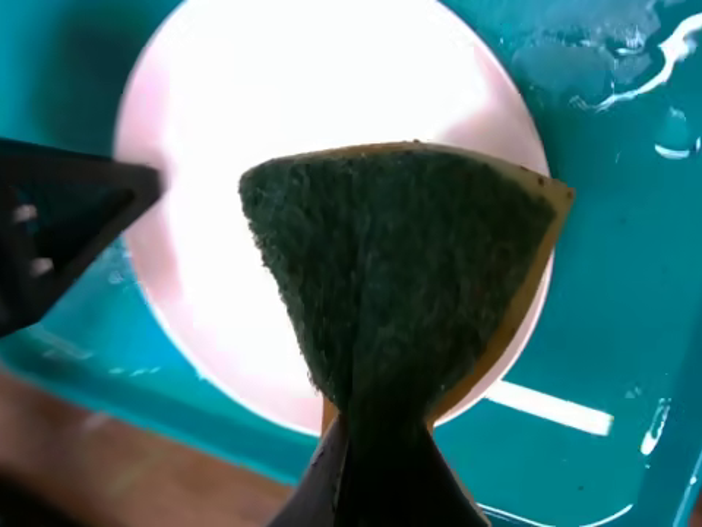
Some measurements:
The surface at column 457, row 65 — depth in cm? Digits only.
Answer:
15.9
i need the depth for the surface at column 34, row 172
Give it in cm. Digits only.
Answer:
17.0
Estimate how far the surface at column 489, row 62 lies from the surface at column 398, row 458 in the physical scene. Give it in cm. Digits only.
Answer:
13.1
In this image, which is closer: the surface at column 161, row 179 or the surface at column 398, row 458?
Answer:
surface at column 398, row 458
